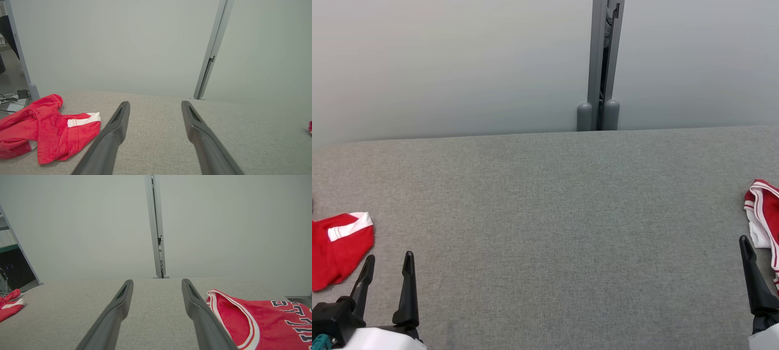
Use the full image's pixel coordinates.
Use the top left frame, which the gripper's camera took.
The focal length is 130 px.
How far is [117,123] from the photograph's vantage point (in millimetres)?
79

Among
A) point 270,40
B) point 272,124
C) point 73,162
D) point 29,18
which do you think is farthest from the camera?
point 270,40

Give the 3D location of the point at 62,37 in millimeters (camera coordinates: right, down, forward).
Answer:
(-460, -250, 645)

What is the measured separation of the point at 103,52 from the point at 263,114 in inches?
29.97

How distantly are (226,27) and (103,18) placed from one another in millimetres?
613

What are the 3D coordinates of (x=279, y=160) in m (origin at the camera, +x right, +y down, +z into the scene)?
(0.271, 0.159, 0.255)

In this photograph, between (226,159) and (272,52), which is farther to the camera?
(272,52)

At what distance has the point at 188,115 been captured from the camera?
8.6 centimetres

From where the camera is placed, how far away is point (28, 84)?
0.737m

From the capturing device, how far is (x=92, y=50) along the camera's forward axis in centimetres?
67.7

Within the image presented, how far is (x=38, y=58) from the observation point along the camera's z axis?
2.227 ft

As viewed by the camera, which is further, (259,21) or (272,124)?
(259,21)

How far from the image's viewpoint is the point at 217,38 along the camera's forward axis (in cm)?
68.8

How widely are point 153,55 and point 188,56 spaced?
0.637 ft

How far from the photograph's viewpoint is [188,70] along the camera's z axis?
0.741 m

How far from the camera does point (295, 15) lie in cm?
62.9

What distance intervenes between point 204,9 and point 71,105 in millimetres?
687

